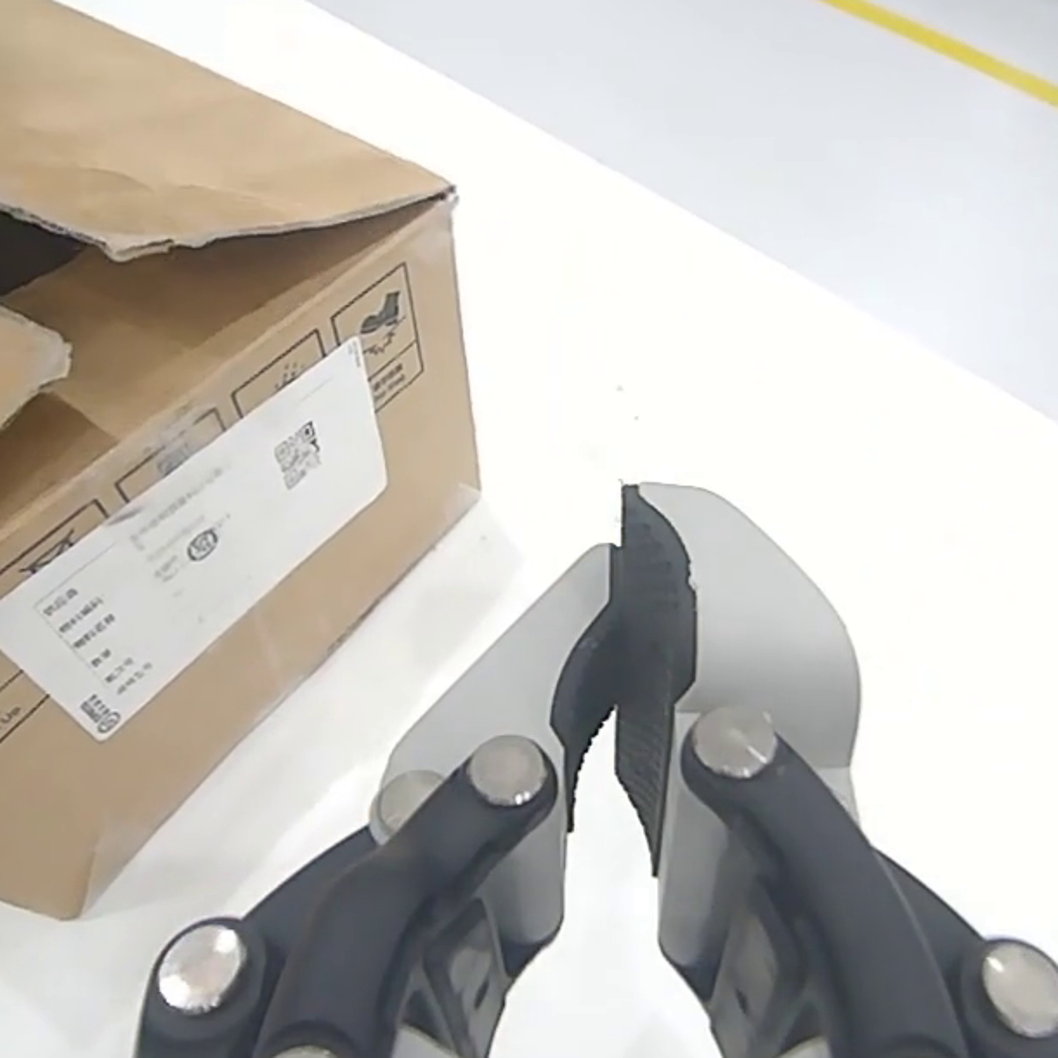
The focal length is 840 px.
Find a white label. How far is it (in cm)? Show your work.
Location: (143, 592)
Endpoints: (36, 682), (375, 422)
Size in the image = √((375 - 36)² + (682 - 422)²) = 427 px
Actual size ≈ 12.6 cm
Depth = focal length × actual size / size in the image = 840 × 12.6 / 427 = 24.8 cm
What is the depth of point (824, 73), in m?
1.79
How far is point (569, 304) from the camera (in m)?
0.47
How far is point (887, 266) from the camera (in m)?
1.47
